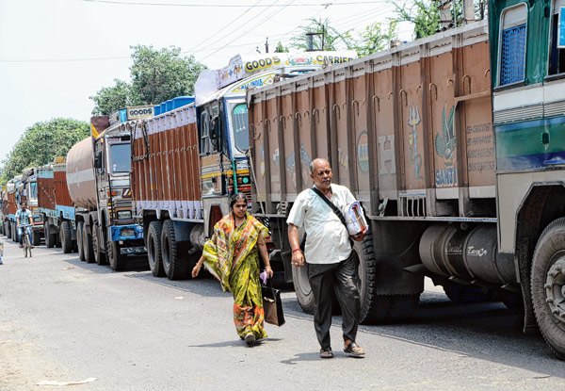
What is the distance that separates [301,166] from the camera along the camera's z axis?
1210 centimetres

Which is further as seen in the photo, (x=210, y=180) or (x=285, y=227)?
(x=210, y=180)

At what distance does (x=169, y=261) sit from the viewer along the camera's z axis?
62.2 ft

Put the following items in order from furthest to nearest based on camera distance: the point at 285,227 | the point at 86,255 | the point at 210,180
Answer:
the point at 86,255, the point at 210,180, the point at 285,227

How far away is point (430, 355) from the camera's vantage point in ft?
27.6

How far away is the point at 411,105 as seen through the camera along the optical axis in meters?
9.59

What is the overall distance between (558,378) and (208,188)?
32.1 ft

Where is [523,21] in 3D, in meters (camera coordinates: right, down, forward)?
(1.90, -1.38, 7.69)

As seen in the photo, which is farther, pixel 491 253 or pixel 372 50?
pixel 372 50

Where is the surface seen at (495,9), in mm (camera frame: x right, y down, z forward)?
(1755, -1526, 7996)

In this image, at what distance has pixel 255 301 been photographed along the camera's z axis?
386 inches

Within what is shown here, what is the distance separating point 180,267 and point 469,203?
10684 mm

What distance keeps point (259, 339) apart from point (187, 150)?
26.3 ft

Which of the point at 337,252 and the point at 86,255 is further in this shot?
the point at 86,255

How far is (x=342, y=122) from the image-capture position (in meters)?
11.0

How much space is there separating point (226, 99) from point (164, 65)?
55.2 metres

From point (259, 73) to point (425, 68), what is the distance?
643 cm

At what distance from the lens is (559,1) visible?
7.25 meters

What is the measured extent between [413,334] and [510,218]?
243cm

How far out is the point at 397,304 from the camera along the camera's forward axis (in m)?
10.5

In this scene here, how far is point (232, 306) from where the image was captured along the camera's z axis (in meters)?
13.4

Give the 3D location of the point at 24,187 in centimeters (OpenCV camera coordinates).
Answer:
(-1240, -36, 4681)

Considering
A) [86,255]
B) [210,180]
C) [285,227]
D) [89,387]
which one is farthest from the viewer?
[86,255]
